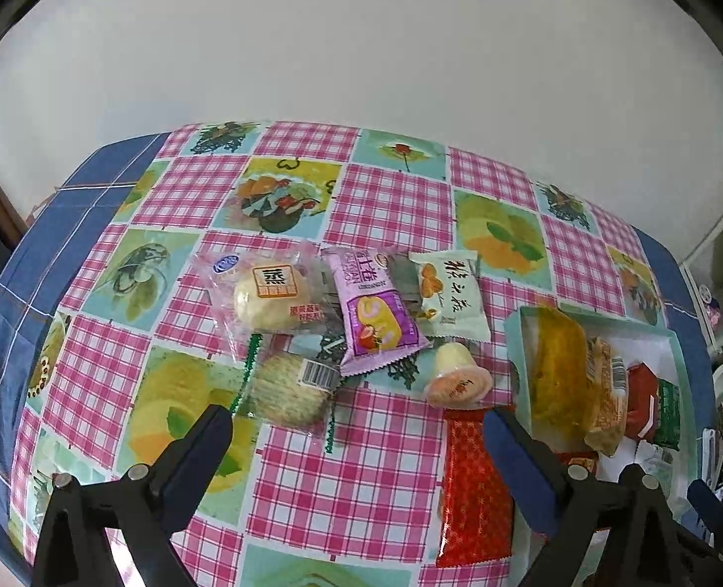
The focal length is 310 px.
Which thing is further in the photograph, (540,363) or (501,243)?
(501,243)

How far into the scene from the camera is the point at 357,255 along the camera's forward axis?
23.9 centimetres

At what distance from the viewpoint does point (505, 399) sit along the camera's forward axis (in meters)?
0.216

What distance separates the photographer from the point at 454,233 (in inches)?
11.80

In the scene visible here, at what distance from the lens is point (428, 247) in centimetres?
28.9

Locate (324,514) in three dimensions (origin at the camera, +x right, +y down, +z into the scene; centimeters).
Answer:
(-2.4, 14.5, 16.2)

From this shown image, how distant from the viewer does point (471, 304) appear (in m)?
0.242

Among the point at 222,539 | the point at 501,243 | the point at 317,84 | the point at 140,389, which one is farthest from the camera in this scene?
the point at 317,84

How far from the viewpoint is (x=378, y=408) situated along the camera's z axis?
20.7 cm

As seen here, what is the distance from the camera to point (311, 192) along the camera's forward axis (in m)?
0.317

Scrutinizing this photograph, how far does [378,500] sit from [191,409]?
0.502ft

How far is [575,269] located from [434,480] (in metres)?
0.285

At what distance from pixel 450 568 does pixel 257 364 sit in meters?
0.208

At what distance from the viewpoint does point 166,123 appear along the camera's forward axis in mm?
399

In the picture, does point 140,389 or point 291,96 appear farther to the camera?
point 291,96

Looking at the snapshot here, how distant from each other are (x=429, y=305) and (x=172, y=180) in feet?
1.156

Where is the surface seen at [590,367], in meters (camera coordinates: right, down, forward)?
(0.181, 0.053, 0.185)

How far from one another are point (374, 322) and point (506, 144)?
346 millimetres

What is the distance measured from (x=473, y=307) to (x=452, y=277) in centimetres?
3.1

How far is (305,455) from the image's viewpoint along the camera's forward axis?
18.5 cm

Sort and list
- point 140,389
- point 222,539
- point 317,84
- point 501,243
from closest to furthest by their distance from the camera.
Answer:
point 222,539 → point 140,389 → point 501,243 → point 317,84

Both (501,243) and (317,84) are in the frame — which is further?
(317,84)

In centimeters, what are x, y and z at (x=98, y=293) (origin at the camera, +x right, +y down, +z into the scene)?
(-28.1, -0.9, 23.7)
